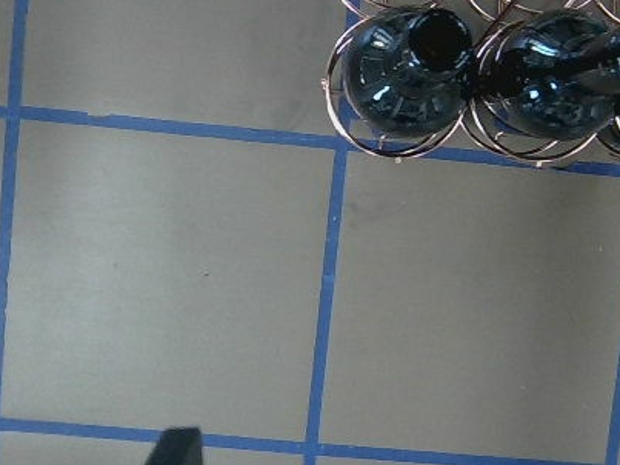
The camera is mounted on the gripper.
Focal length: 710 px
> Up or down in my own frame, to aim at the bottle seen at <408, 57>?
Nudge it up.
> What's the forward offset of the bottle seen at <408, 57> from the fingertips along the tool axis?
It's 13.6 cm.
